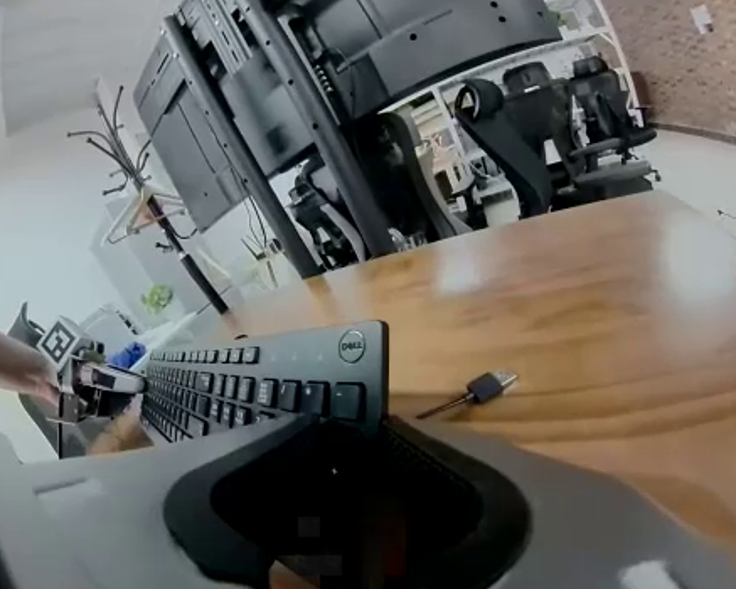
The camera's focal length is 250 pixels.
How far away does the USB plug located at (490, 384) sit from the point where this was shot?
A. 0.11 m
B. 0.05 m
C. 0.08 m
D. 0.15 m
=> D. 0.15 m
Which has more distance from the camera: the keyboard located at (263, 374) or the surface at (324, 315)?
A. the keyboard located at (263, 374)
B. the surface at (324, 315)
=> B. the surface at (324, 315)
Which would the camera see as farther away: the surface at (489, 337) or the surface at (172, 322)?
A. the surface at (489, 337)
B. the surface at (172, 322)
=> B. the surface at (172, 322)
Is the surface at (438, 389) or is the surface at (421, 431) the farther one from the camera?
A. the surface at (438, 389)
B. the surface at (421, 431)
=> A. the surface at (438, 389)
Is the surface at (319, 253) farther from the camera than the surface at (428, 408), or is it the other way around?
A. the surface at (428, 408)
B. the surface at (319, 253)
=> B. the surface at (319, 253)
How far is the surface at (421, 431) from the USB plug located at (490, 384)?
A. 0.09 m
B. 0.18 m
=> A. 0.09 m
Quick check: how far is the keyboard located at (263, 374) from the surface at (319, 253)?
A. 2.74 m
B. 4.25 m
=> A. 2.74 m
